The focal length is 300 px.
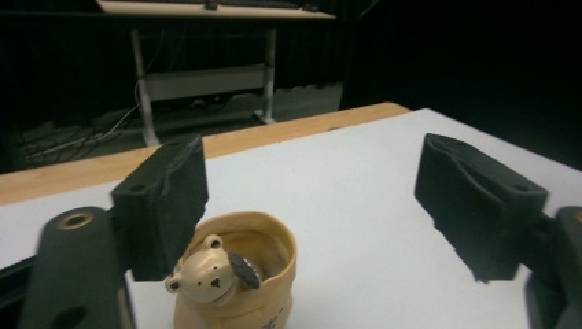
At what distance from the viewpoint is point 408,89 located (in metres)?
1.310

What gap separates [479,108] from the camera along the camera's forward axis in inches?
39.94

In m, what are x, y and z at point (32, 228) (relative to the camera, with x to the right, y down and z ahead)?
(-0.253, 0.062, 0.289)

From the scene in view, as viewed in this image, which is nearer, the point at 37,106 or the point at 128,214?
the point at 128,214

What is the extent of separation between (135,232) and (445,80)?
1281mm

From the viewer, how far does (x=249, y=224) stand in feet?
0.740

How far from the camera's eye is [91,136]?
176.9cm

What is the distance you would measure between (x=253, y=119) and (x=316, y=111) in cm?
51.5

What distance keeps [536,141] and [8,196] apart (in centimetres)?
117.3

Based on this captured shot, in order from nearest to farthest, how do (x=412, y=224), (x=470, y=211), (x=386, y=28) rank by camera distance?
(x=470, y=211), (x=412, y=224), (x=386, y=28)

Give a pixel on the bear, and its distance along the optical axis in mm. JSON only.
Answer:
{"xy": [207, 274], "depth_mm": 149}

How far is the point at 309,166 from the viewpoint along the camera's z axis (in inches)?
17.03

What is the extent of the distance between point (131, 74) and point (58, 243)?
209.8 centimetres

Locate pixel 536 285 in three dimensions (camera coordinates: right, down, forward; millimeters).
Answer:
(57, 28, 69)

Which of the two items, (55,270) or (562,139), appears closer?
(55,270)

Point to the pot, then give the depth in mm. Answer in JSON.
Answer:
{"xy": [240, 294], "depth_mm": 168}

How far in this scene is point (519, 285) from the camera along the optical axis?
0.286 m

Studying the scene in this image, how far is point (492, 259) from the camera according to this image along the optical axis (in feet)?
0.249

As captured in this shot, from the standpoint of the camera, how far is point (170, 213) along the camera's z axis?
80 mm
